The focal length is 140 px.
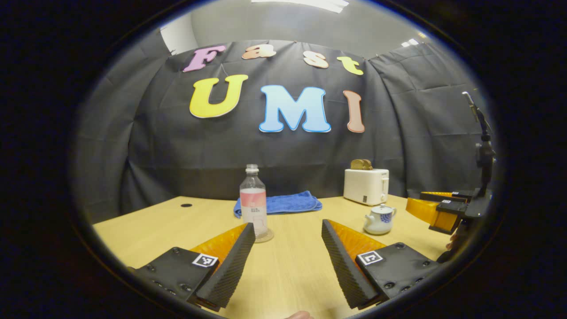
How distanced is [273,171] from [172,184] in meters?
0.622

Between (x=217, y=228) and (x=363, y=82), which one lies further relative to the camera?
(x=363, y=82)

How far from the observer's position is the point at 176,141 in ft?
2.092

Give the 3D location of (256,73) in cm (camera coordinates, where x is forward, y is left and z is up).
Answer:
(71.3, 17.3, 62.6)

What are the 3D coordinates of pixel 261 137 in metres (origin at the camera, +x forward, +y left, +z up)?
(0.693, 0.115, 0.139)

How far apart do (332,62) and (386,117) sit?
2.032 feet

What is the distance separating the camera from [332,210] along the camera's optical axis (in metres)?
0.519

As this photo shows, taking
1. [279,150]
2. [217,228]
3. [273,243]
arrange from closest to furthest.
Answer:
1. [273,243]
2. [217,228]
3. [279,150]

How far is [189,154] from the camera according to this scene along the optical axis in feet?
2.128

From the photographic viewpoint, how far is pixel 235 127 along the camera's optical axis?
0.683m

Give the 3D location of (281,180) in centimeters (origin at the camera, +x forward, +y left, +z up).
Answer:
(69.9, 1.5, -10.3)

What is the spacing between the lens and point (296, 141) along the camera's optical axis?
70.9cm

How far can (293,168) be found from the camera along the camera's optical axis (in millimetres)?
705

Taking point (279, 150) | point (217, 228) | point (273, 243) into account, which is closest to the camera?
point (273, 243)

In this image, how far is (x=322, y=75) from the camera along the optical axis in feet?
2.473

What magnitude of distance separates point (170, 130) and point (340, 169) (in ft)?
3.398

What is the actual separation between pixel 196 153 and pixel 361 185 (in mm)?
843

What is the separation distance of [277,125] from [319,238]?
0.594 m

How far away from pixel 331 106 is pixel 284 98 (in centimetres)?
27.6

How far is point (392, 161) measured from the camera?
768mm

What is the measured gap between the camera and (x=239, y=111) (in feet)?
2.260

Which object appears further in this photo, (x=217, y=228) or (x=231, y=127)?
(x=231, y=127)
